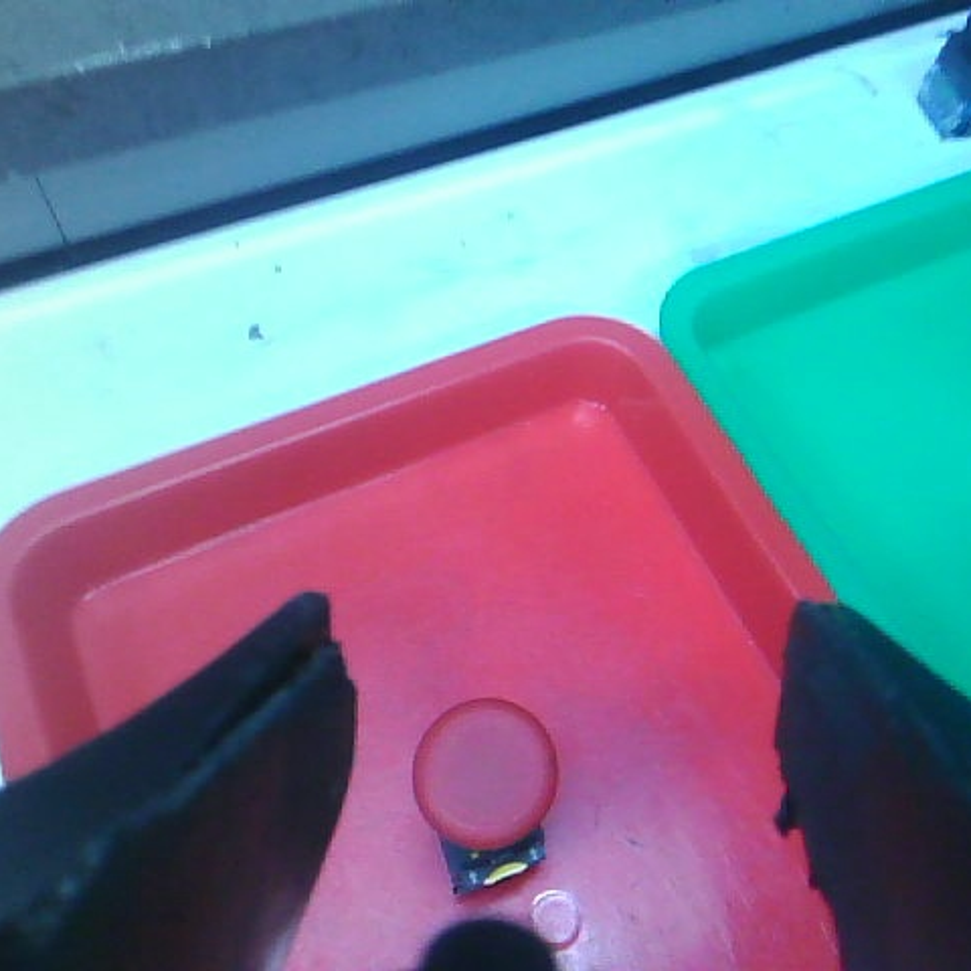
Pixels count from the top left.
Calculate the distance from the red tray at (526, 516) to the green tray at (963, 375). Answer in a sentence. The 3D distance between the red tray at (526, 516) and the green tray at (963, 375) comes to 21.1 centimetres.
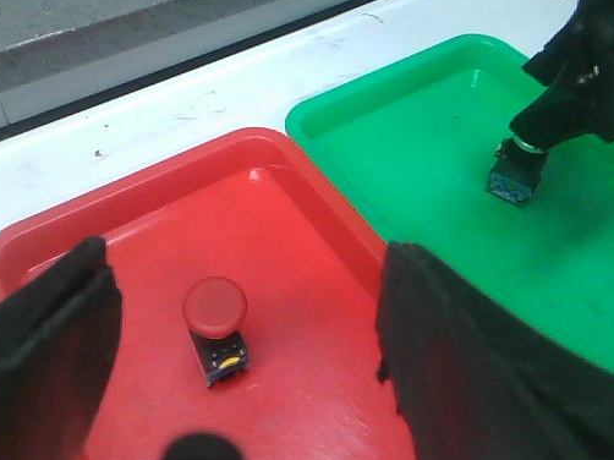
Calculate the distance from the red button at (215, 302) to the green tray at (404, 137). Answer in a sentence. The 3D distance between the red button at (215, 302) and the green tray at (404, 137) comes to 27.7 centimetres.
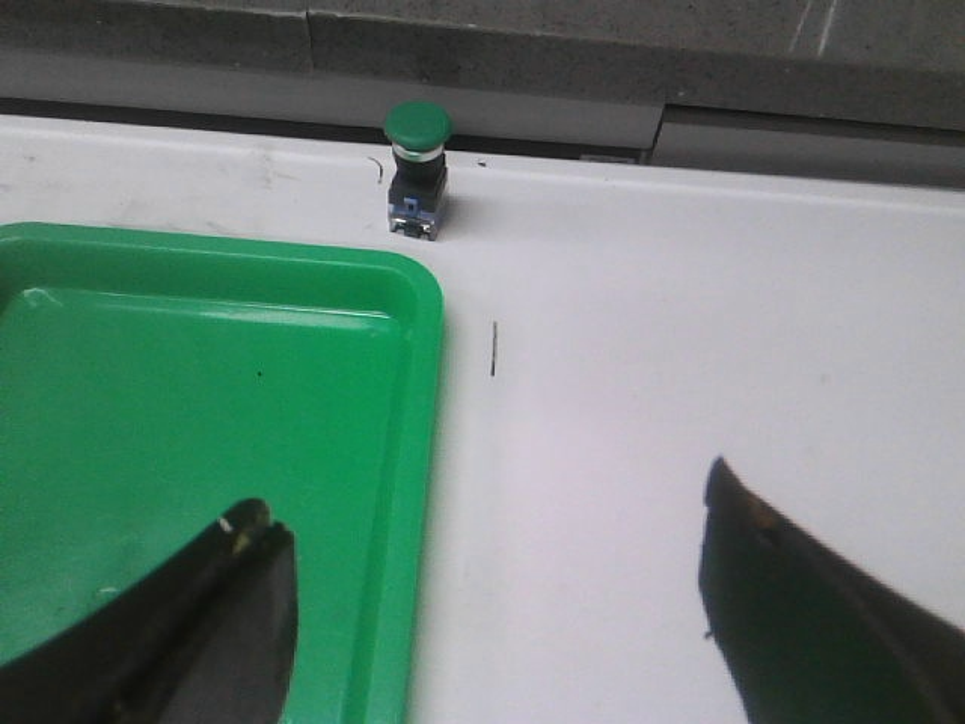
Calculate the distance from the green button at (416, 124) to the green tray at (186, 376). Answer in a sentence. The 3D distance between the green button at (416, 124) and the green tray at (186, 376) comes to 18.4 centimetres.
